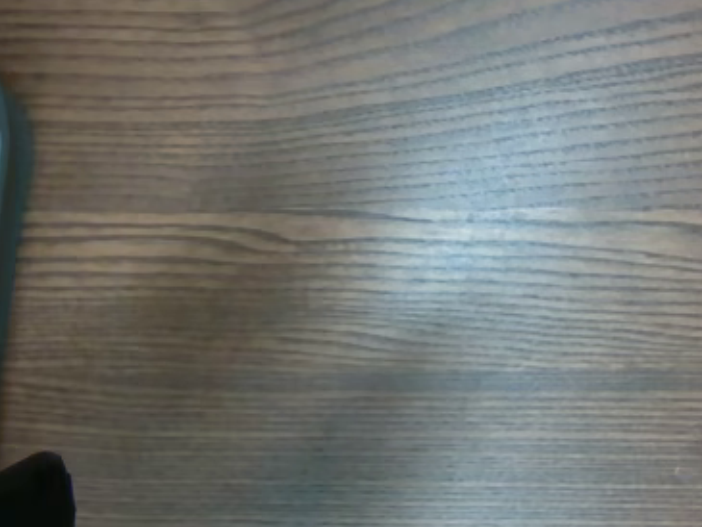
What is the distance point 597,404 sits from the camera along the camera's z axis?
279mm

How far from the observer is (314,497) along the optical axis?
0.28 m

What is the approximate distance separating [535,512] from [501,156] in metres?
0.16

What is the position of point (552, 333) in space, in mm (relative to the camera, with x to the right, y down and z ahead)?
(92, 32, 279)

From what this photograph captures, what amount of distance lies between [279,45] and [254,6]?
0.067 ft

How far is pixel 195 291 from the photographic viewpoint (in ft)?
0.93

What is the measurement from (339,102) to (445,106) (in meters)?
0.05

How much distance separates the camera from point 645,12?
27.5 centimetres

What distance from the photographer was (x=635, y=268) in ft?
0.91

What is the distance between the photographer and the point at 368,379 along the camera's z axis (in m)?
0.28

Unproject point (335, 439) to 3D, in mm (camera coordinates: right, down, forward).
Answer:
(-7, 80, 283)

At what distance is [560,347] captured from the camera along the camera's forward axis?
0.28 m

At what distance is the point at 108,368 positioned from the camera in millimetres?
286

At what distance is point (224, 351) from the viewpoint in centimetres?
28.4

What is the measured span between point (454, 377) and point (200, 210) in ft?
0.45

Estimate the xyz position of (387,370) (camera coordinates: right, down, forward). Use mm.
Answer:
(17, 48, 282)

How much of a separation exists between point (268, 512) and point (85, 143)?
0.18m

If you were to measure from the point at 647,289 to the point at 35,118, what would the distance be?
0.29 meters
